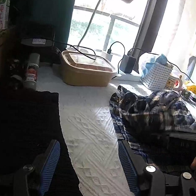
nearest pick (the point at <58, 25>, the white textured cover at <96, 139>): white textured cover at <96, 139>
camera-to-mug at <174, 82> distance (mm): 524
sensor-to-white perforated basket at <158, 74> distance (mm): 464
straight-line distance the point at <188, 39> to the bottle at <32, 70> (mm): 2335
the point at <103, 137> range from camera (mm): 223
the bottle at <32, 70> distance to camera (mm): 258
